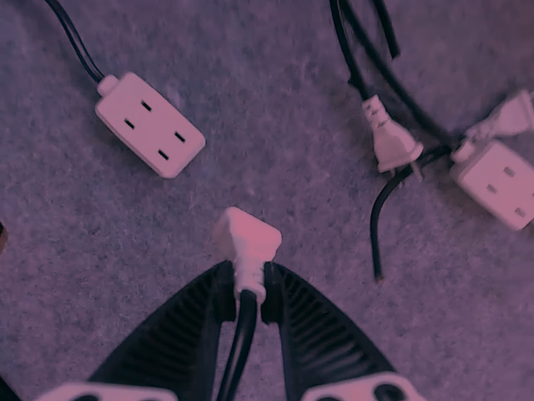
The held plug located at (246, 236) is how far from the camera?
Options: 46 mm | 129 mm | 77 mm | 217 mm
129 mm
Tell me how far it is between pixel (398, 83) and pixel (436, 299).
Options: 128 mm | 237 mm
128 mm
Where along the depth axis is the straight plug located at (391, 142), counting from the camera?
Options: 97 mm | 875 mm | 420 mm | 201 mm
201 mm
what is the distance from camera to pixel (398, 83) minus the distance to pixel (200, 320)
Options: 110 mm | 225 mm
110 mm
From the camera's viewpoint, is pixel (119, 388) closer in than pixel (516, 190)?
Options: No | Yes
Yes
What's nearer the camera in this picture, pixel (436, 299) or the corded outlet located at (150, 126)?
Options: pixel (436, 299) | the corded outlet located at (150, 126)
the corded outlet located at (150, 126)
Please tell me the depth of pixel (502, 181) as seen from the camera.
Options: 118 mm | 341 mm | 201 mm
201 mm
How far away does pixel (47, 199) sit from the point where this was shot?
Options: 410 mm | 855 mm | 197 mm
197 mm
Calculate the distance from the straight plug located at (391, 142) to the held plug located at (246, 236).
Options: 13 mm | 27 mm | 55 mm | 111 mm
111 mm
